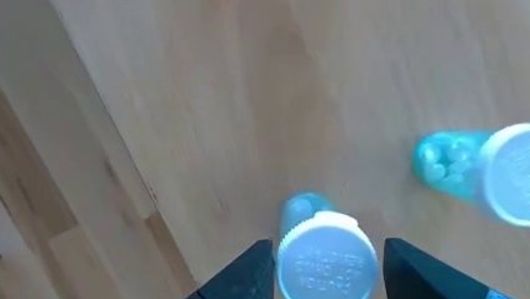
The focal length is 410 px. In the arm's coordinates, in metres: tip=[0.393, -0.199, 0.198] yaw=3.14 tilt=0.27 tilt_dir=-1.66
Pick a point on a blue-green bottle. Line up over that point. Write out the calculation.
Blue-green bottle: pixel (324, 264)
Going straight down, the gripper lands at: (335, 255)
Offset right in the picture ~ -0.003 m
Offset up in the picture ~ -0.001 m
Picture right, in the arm's axes = (cos(yaw), sin(yaw)) = (cos(3.14), sin(3.14)) = (-1.000, 0.002)
Picture up, in the arm's axes = (-sin(yaw), cos(yaw)) = (-0.002, -1.000)
Move = offset right * picture right + offset up * picture up = -0.003 * (-1.000, 0.002) + (-0.001) * (-0.002, -1.000) = (0.003, 0.001) m
Target = tip + move = (0.393, -0.199) + (0.003, 0.001) = (0.396, -0.198) m
Length of the move = sqrt(0.003**2 + 0.001**2) = 0.003 m
Lined up already (within 0.02 m)? 0.003 < 0.02, so yes
